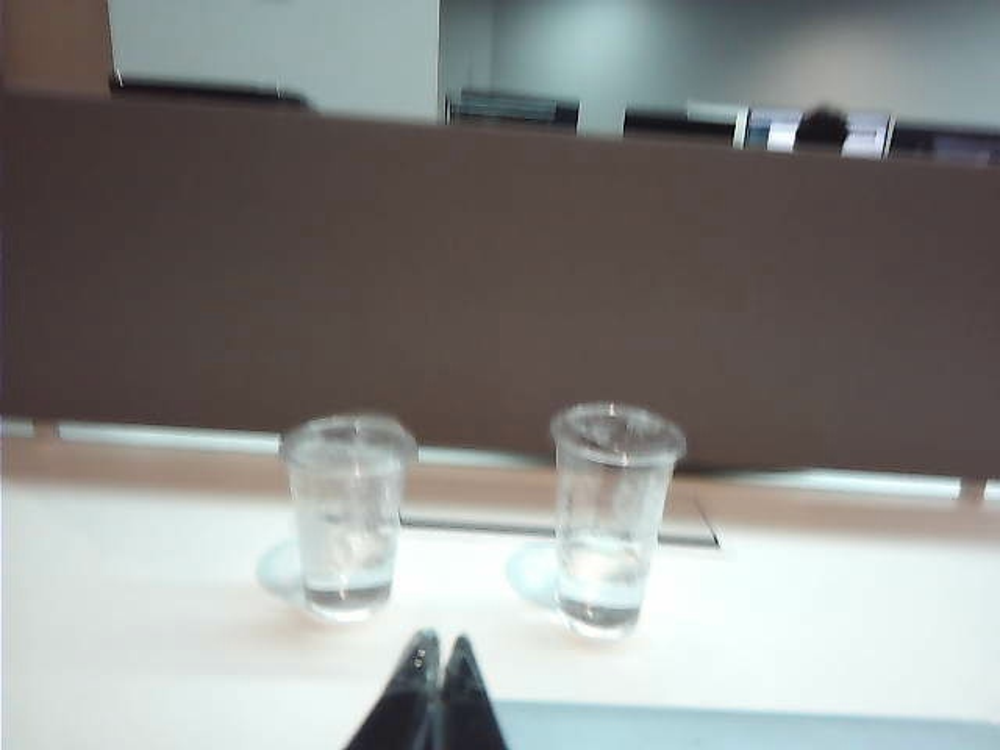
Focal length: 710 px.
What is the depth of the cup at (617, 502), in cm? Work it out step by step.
True size ≈ 17.1 cm
Edge pixels: (617, 403), (617, 638)
Size in the image = 638 − 403 = 235 px
Distance = focal length × true size / size in the image = 710 × 17.1 / 235 = 51.7 cm
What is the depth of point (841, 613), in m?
0.56
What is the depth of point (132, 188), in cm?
67.6
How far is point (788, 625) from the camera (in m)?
0.55
